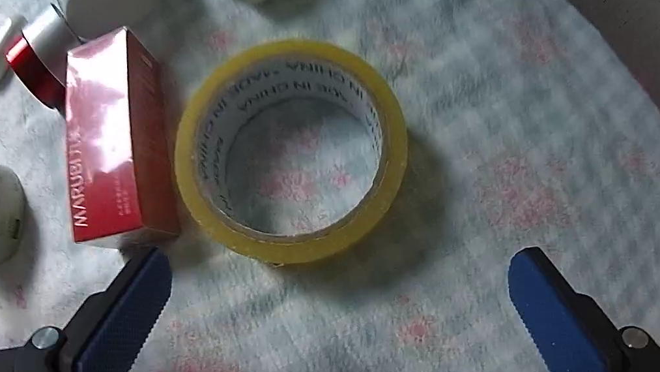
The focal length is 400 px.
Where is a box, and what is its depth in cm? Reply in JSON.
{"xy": [117, 158], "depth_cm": 13.8}
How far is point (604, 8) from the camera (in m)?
0.340
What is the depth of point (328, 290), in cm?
15.1
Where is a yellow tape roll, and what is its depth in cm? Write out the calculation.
Location: (273, 72)
Edges: (240, 253), (342, 49)
Size in the image = √((342 − 240)² + (253 − 49)²) = 228 px
True size ≈ 8.4 cm
Distance = focal length × true size / size in the image = 400 × 8.4 / 228 = 14.7 cm
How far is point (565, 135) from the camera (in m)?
0.167
